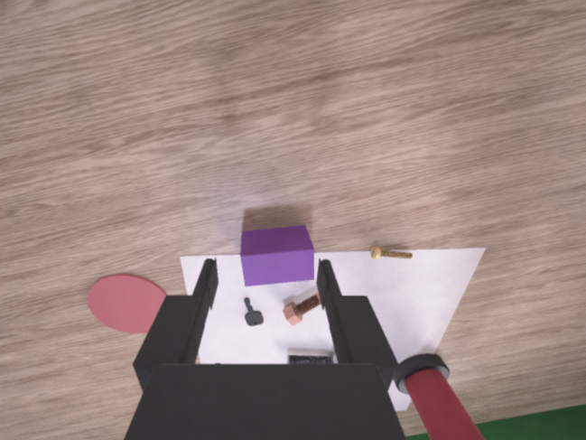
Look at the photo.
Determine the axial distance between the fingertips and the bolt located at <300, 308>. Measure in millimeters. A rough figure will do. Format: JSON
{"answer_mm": 121}
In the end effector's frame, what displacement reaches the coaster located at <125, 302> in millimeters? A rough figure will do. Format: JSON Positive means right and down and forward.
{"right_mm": -181, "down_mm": 134, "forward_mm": 122}
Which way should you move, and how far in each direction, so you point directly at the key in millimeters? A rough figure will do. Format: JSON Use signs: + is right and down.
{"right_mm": -24, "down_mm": 167}
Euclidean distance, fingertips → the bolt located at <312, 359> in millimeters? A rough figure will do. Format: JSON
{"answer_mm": 292}
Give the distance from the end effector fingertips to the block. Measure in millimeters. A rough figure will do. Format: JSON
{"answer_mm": 92}
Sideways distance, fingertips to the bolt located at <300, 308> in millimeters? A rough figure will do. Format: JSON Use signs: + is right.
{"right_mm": 40}
